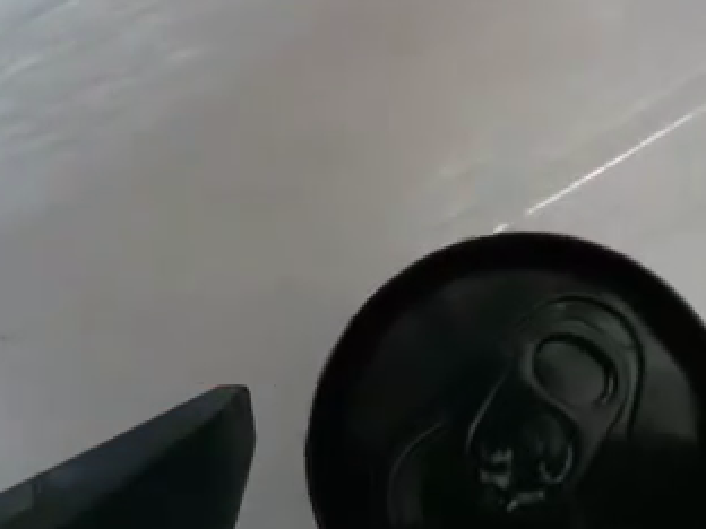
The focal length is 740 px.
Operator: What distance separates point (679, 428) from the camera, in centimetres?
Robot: ~9 cm
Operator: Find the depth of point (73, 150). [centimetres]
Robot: ~28 cm
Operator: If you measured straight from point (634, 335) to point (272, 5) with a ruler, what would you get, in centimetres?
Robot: ~23 cm
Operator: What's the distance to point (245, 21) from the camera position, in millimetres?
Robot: ~284 mm
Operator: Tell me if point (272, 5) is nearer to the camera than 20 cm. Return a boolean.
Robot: false
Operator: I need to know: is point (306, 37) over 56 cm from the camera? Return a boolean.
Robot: false
